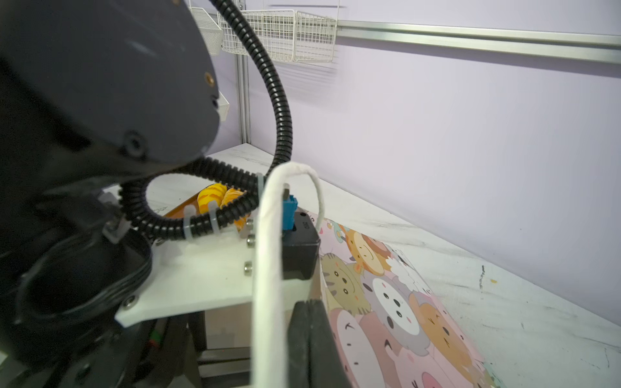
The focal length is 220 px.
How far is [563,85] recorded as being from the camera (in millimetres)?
348

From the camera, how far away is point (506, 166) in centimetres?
42.8

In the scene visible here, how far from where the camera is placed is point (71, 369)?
8.4cm

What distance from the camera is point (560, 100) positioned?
35.5 centimetres

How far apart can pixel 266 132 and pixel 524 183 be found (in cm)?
74.6

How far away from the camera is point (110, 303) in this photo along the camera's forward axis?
9.2 centimetres

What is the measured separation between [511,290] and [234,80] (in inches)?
37.57

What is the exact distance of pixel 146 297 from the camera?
0.322ft

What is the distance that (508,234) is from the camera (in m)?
0.47

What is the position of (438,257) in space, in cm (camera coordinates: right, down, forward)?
(29.1, 14.6, 47.9)

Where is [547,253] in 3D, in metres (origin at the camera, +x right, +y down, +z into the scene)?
(0.484, 0.124, 0.435)

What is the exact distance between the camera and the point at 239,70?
0.80m

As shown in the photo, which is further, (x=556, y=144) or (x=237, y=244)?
(x=556, y=144)

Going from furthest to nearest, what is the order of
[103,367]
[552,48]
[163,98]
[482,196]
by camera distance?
[482,196], [552,48], [103,367], [163,98]

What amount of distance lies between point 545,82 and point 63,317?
23.64 inches

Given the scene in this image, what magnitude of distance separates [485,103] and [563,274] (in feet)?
1.17

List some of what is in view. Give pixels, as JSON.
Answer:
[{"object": "white cord handle", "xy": [269, 251]}]
